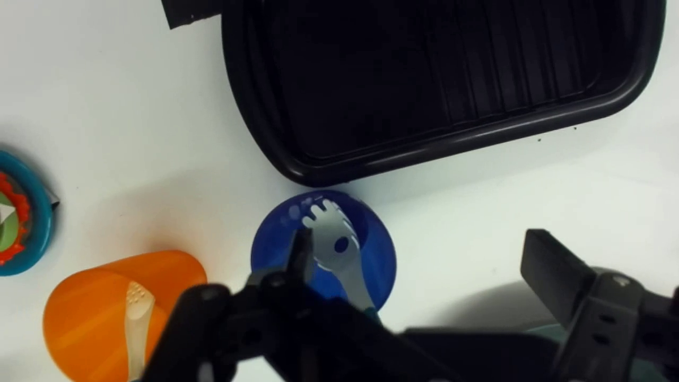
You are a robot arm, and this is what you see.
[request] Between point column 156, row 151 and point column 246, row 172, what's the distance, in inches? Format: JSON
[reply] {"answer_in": 2.7}
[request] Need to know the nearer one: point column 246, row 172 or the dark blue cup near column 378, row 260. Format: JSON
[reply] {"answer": "dark blue cup near column 378, row 260"}
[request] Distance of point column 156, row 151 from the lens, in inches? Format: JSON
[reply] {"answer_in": 11.2}
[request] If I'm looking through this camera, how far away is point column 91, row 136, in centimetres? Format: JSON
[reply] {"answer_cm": 28.7}
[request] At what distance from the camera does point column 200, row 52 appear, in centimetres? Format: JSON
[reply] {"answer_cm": 27.2}
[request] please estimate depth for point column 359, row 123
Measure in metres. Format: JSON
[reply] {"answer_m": 0.268}
